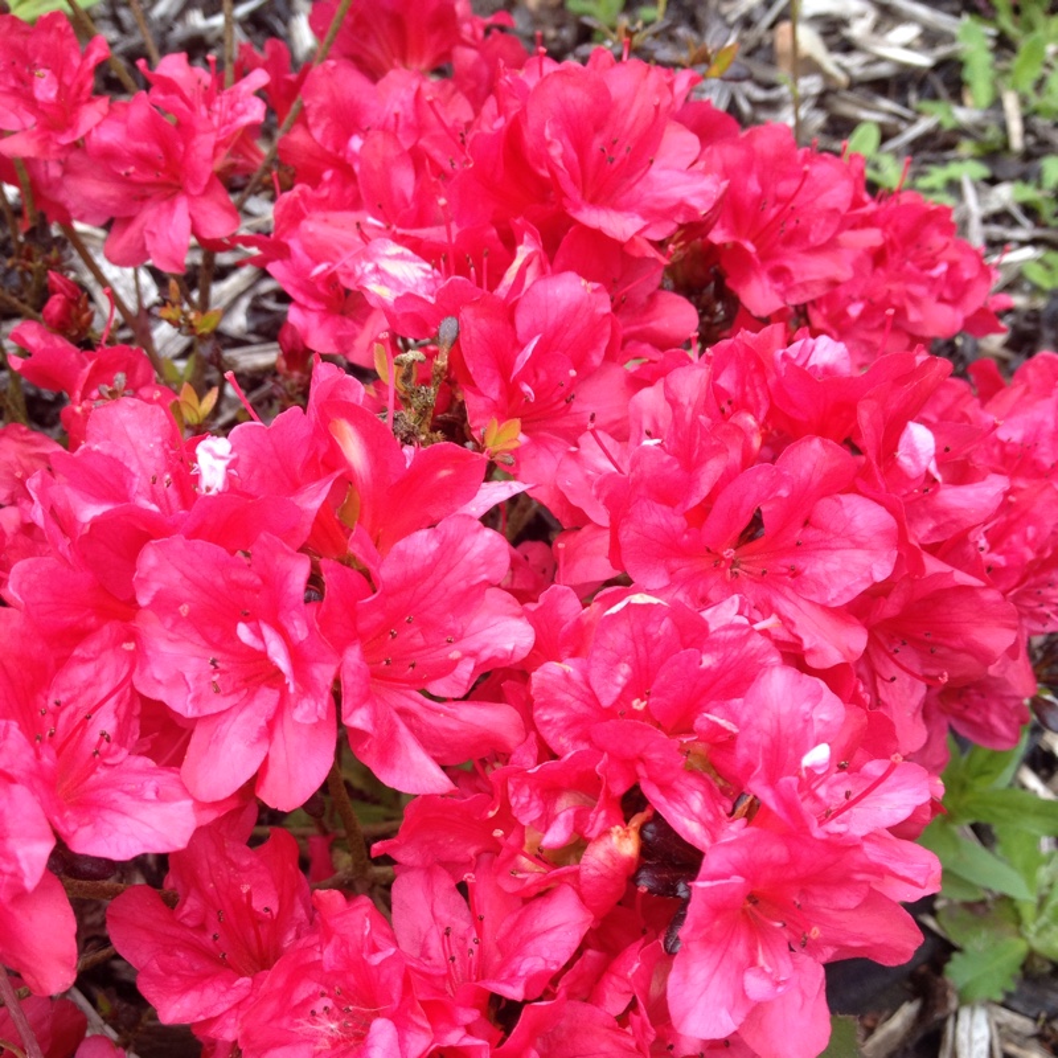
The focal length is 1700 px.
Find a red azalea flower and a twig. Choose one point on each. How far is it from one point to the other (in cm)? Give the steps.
Red azalea flower: pixel (237, 664), depth ≈ 31.7 cm
Twig: pixel (117, 298), depth ≈ 46.4 cm
Gap across the image ≈ 10.6 cm
Depth gap = 46.4 − 31.7 = 14.7 cm
Straight-line distance = √(gap across the image² + depth gap²) = √(10.6² + 14.7²) = 18.1 cm
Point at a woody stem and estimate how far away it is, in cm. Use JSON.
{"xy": [349, 821], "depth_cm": 35.0}
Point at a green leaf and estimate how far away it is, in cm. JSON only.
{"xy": [972, 861], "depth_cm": 43.2}
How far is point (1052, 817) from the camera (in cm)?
42.9
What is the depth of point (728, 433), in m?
0.337
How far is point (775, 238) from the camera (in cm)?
41.7
